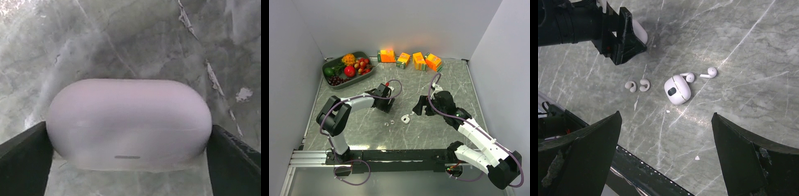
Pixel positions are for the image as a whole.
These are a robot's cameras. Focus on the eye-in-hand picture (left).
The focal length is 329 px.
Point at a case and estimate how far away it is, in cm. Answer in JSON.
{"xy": [128, 119], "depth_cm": 12.1}
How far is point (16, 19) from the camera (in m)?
0.134
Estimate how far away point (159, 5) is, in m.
0.131
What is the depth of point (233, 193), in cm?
10.5
